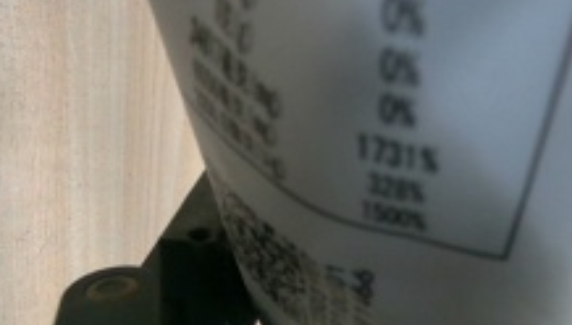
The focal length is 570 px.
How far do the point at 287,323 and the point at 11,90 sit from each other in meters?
0.115

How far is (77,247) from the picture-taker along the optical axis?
0.605ft

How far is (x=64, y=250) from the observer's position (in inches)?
7.11

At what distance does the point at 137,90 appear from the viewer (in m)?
0.191

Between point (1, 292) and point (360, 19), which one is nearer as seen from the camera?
point (360, 19)

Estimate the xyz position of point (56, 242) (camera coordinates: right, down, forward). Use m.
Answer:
(-0.067, 0.024, 0.178)

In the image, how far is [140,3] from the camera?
0.185m

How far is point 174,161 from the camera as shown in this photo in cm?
21.1

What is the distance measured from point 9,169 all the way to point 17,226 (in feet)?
0.055

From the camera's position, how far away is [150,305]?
0.249 ft

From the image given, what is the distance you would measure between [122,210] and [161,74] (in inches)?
1.86

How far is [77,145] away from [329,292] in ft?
0.429

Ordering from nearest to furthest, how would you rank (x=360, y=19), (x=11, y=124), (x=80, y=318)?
1. (x=360, y=19)
2. (x=80, y=318)
3. (x=11, y=124)

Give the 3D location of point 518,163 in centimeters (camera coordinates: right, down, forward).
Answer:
(1.9, 0.0, 4.5)

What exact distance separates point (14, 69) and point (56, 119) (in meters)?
0.019

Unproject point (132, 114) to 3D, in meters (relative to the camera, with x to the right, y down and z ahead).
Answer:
(-0.049, -0.016, 0.191)

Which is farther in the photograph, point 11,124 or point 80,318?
point 11,124

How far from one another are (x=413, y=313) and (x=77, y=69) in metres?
0.139

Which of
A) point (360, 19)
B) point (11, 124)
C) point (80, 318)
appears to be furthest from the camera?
point (11, 124)

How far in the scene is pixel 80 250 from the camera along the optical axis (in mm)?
185

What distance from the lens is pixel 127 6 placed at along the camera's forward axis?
0.181m

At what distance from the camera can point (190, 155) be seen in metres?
0.217

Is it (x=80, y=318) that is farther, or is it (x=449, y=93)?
(x=80, y=318)
